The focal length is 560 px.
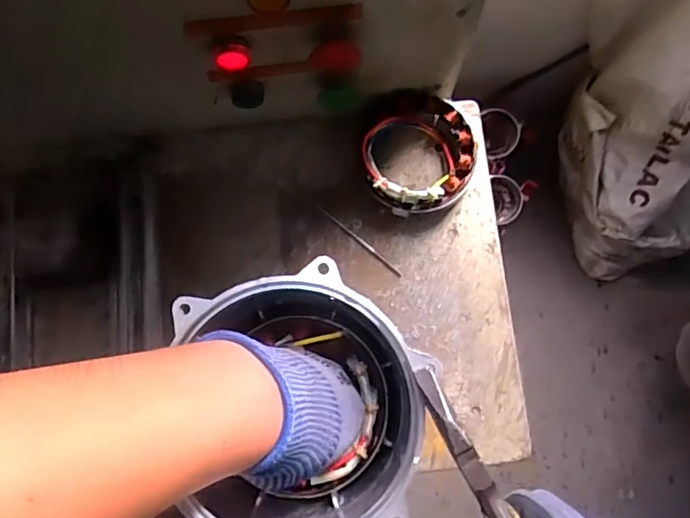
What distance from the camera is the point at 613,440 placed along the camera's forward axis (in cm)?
126.6

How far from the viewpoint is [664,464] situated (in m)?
1.259

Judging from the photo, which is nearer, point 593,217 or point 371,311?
point 371,311

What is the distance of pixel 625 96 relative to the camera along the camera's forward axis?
96.7cm

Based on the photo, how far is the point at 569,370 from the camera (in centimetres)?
132.1

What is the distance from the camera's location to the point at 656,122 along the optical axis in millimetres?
900

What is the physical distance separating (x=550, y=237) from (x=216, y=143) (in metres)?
1.028

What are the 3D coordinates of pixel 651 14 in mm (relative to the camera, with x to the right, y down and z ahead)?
(485, -387, 892)

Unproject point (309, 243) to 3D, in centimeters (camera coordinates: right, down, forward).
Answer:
(-3.5, -1.5, 56.1)

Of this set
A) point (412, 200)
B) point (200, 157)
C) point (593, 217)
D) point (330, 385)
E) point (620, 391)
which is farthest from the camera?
point (620, 391)

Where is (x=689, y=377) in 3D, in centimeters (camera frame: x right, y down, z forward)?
(77.7, 26.6, 126.9)

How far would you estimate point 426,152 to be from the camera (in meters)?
0.573

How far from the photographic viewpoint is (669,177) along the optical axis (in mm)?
992

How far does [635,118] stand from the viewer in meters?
0.952

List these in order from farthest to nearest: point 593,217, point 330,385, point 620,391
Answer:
point 620,391, point 593,217, point 330,385

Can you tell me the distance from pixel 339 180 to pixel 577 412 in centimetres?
100.4

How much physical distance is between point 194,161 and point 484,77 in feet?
2.594

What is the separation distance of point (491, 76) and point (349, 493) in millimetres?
1003

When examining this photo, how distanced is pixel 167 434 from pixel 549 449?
1257 millimetres

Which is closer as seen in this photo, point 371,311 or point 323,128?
point 371,311

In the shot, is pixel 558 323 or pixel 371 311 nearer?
pixel 371 311

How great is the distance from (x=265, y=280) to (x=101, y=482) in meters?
0.159

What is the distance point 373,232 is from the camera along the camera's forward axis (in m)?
0.564
